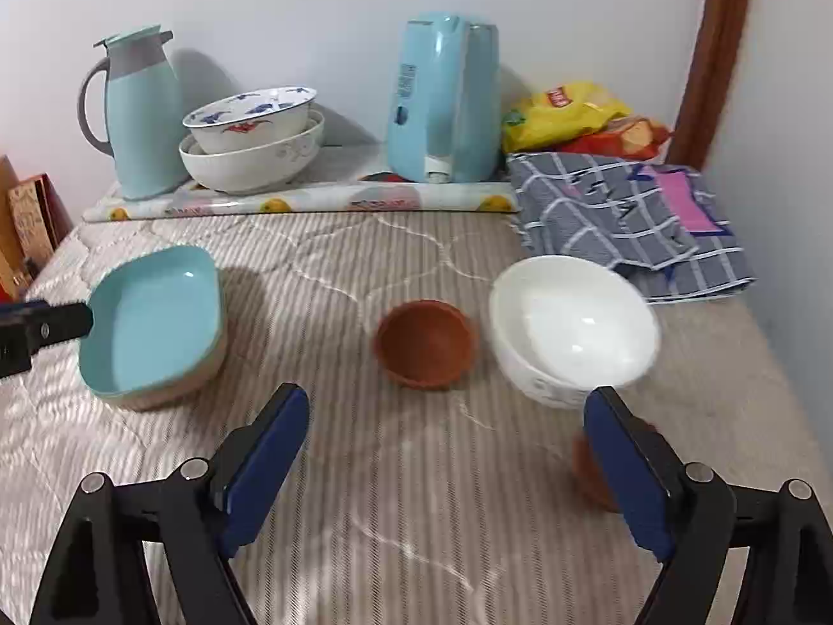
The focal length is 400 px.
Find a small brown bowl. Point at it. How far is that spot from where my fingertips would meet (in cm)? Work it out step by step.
Where the fingertips would meet: pixel (450, 392), depth ≈ 12.9 cm
Small brown bowl: pixel (423, 342), depth ≈ 29.2 cm
Forward = object depth − fingertip depth = 29.2 − 12.9 = 16.3 cm
Right of the fingertips ≈ -1.9 cm
Down from the fingertips ≈ 0.8 cm
Total distance = √(forward² + right² + down²) = √(16.3² + (-1.9)² + 0.8²) = 16.4 cm
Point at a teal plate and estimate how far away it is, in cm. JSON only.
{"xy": [156, 333], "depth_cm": 26.5}
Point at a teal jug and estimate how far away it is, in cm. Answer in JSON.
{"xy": [145, 129], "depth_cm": 37.9}
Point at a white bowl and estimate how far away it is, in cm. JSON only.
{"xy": [568, 328], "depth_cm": 29.5}
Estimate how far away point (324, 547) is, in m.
0.187
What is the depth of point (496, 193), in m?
0.427
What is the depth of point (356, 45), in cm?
47.2
